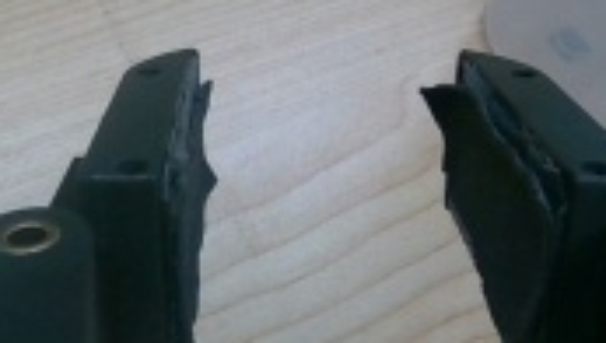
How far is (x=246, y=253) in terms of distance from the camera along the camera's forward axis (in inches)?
7.32

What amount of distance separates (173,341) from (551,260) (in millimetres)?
42

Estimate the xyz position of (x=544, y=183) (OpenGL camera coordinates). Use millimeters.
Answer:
(26, -1, -85)

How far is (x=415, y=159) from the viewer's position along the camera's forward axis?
208 millimetres

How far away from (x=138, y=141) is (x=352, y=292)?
4.34 inches

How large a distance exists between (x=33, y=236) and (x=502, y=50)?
180 millimetres

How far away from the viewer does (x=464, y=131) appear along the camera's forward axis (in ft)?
0.34

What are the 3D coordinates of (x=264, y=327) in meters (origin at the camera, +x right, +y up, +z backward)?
(-0.009, -0.036, -0.178)

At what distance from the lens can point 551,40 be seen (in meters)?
0.21

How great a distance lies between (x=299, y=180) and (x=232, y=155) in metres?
0.02

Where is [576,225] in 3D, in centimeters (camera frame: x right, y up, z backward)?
(2.8, -0.6, -8.0)

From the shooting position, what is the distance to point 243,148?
0.20 meters

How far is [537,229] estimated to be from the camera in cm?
8.4

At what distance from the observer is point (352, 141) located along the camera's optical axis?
20.7cm

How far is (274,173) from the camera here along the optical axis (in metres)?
0.20

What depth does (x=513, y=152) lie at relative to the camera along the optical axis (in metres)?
0.09
